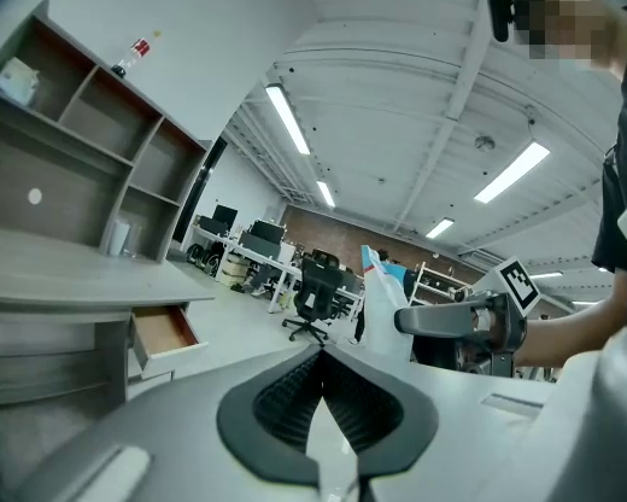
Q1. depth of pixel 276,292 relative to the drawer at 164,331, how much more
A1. 2.21 m.

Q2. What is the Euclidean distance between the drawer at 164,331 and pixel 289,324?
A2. 2.23 m.

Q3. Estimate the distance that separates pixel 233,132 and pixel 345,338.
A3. 4.44 m.

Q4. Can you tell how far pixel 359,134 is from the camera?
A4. 2.34 m.

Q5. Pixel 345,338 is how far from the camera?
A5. 2.67 m.

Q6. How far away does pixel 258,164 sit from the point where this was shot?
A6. 4.17 m.

